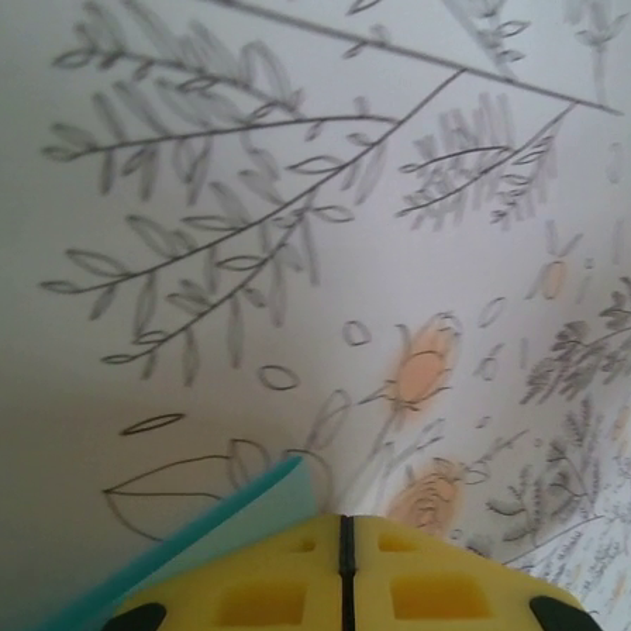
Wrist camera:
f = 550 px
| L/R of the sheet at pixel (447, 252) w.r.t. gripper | Right. |
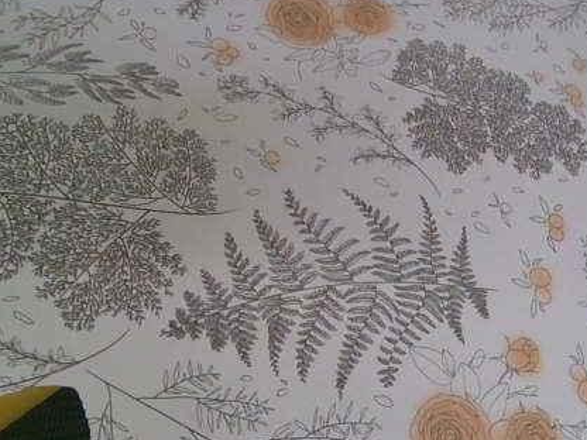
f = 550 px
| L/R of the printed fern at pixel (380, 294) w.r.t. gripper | Right. |
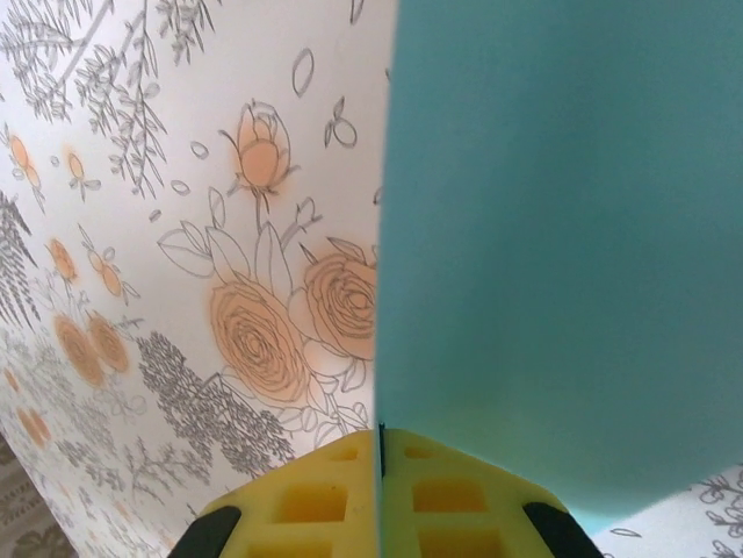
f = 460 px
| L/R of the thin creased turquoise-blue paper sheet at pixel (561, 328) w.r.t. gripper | Right. |
